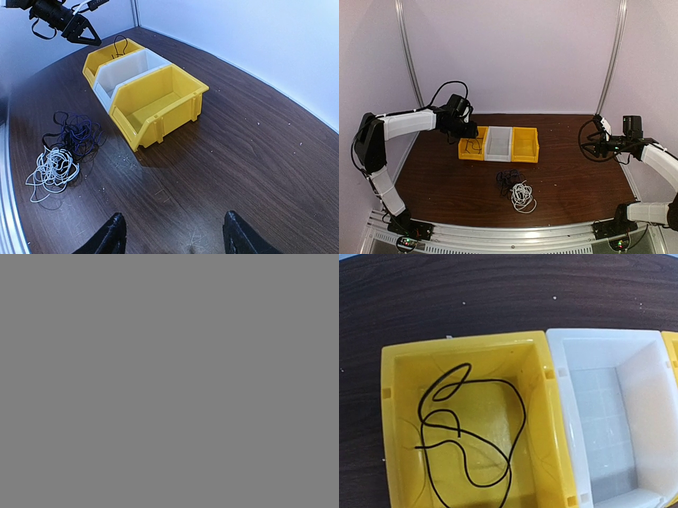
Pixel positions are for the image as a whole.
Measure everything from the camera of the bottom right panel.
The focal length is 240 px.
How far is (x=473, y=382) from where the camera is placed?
23.0 centimetres

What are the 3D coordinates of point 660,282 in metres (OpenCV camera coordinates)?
(0.269, -0.182, 0.336)

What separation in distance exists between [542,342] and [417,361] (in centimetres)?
9.2

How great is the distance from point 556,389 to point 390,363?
115 millimetres

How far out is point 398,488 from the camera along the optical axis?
12.5 centimetres

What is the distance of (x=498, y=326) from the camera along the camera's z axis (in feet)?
0.842

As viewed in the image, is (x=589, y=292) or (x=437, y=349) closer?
(x=437, y=349)

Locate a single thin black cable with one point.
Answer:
(454, 430)

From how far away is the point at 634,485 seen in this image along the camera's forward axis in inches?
8.68

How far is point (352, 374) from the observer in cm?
21.7

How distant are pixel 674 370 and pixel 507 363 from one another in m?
0.156

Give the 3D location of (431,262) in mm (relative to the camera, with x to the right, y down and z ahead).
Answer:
(-101, -158, 275)

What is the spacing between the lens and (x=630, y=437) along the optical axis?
23.7 cm

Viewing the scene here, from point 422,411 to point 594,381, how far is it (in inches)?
7.25

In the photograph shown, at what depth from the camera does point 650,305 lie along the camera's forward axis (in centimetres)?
31.0

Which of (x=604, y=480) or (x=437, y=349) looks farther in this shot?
(x=604, y=480)

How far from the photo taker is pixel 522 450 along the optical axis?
0.217m
